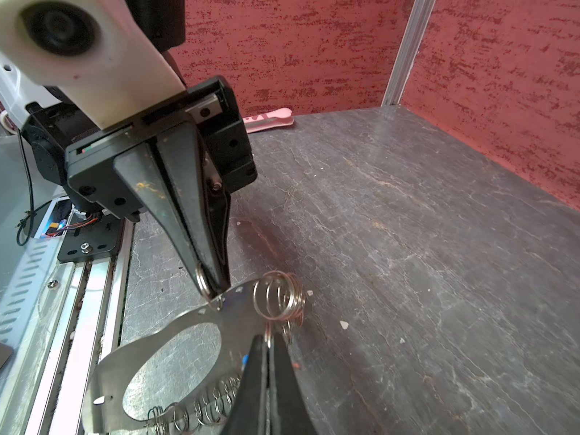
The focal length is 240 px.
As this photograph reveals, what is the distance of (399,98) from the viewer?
792 mm

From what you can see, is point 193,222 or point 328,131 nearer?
point 193,222

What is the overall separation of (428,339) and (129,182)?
311mm

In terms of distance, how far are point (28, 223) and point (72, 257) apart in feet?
0.391

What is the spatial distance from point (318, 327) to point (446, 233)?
254mm

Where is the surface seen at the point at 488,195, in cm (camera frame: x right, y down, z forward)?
(34.6, -3.7, 47.3)

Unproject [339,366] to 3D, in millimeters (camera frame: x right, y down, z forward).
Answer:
(47, 136, 248)

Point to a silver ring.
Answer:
(201, 280)

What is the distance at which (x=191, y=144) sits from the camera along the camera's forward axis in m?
0.117

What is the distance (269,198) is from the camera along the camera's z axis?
412mm

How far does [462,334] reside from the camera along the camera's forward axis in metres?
0.287

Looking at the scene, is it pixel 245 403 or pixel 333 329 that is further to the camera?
pixel 333 329

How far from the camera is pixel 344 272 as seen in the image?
32.6 centimetres

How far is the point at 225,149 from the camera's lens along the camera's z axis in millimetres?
155

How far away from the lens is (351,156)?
1.734ft

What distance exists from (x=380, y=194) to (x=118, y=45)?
0.428 meters

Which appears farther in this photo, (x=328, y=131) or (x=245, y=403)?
(x=328, y=131)

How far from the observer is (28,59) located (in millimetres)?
64
